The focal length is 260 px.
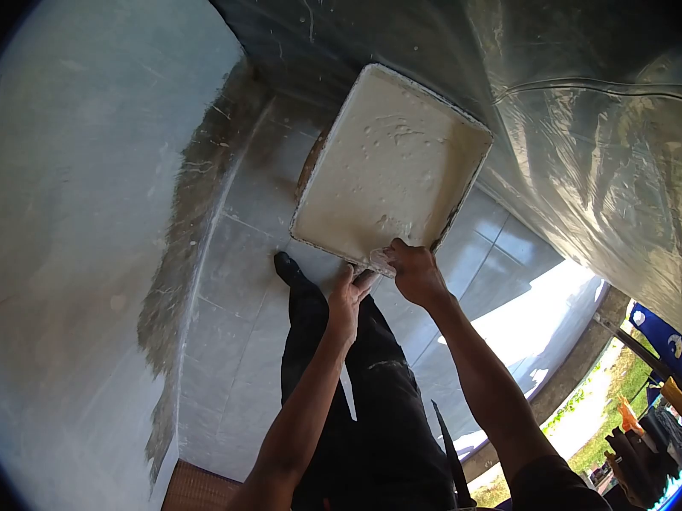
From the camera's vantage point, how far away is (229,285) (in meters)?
1.049

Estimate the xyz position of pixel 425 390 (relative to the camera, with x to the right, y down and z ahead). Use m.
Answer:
(0.482, 0.772, 1.300)

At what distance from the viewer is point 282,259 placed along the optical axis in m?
0.988

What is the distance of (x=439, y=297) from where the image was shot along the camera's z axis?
1.226 feet

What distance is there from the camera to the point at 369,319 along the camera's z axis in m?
0.868

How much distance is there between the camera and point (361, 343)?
777 millimetres

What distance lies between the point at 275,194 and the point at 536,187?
2.820 feet

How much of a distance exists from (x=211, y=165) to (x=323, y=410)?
2.275 ft

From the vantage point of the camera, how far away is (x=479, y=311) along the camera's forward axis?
1.162m

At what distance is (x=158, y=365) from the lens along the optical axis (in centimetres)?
79.4

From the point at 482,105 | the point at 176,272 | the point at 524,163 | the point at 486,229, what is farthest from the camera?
the point at 486,229

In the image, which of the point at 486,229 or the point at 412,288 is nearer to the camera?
the point at 412,288

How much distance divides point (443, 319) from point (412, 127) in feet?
1.146

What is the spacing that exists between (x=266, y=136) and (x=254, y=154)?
8.1cm

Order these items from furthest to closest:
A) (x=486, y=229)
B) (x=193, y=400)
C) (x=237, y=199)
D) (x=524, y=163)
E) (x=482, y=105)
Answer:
(x=193, y=400), (x=486, y=229), (x=237, y=199), (x=524, y=163), (x=482, y=105)

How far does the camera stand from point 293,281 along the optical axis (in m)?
0.979

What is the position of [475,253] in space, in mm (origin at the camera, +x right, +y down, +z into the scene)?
(613, -10, 1088)

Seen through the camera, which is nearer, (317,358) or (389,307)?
(317,358)

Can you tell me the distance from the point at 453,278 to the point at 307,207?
36.47 inches

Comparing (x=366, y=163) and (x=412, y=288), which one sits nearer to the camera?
(x=412, y=288)

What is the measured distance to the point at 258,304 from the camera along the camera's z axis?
107.7 centimetres

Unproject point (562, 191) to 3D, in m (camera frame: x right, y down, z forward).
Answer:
(0.504, -0.152, 0.426)

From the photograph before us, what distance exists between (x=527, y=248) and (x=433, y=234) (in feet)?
3.076
